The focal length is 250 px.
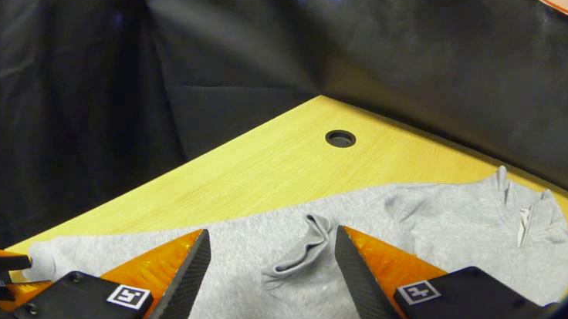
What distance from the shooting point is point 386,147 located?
370 millimetres

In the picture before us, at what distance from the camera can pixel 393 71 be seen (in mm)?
351

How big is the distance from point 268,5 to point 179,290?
0.50 metres

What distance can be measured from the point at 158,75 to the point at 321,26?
471 mm

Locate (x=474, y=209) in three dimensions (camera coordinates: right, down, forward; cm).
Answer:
(25.5, 8.7, 25.5)

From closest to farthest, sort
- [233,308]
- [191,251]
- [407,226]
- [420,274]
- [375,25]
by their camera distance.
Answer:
[420,274] → [191,251] → [233,308] → [407,226] → [375,25]

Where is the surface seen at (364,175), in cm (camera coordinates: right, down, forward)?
(10.9, 2.6, 32.5)

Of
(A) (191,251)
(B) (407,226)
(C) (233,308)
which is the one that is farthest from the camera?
(B) (407,226)

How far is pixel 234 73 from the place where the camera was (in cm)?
51.4

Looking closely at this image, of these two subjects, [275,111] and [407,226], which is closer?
[407,226]

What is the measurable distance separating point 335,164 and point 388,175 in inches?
3.07

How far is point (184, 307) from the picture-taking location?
0.286 ft

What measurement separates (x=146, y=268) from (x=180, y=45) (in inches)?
23.24

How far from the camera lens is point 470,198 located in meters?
0.27

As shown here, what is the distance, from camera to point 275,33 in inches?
16.83

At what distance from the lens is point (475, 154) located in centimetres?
35.2

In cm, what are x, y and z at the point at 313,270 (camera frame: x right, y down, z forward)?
(2.8, 11.5, 20.5)

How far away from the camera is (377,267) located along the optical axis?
101mm

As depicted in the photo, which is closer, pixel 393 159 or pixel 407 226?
pixel 407 226

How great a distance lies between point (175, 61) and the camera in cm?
54.1

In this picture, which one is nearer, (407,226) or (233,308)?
(233,308)

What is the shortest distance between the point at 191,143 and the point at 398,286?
27.91 inches

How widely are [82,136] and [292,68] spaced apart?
546 millimetres
